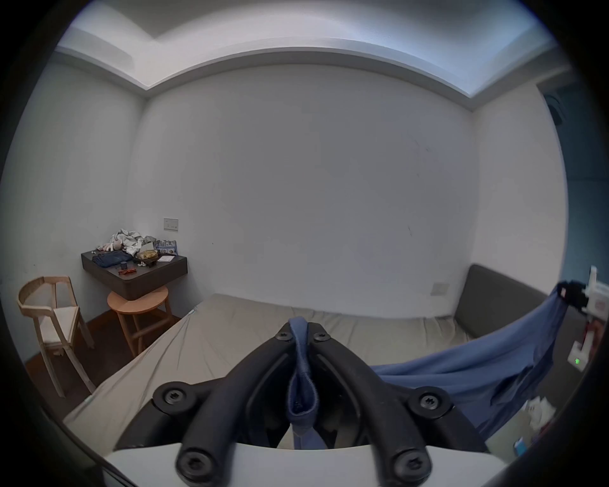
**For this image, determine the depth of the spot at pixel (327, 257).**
115.5 cm.

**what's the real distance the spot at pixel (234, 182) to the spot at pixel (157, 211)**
I get 80.7 cm.

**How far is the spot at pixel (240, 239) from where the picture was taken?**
Estimated at 118.3 cm.

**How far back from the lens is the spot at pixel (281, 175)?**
109.5 cm or so.

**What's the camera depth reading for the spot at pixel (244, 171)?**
It's about 110.6 cm away.

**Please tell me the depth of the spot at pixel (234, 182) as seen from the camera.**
It's roughly 112.3 cm from the lens.

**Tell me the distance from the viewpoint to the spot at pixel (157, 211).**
Close to 120.5 cm.

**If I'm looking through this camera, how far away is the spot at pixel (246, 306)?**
That's 115.1 cm.

